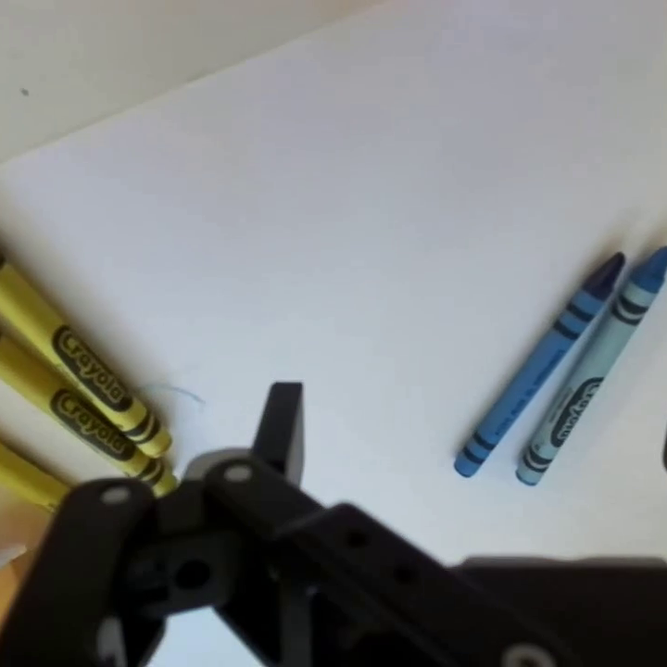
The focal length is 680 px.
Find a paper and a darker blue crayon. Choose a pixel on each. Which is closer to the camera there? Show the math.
Paper: pixel (332, 223), depth ≈ 16.6 cm
Darker blue crayon: pixel (591, 297), depth ≈ 18.9 cm
Depths: 16.6 < 18.9
Closer to the camera: paper
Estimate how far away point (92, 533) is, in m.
0.10
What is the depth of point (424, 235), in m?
0.17
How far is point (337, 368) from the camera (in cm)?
19.3
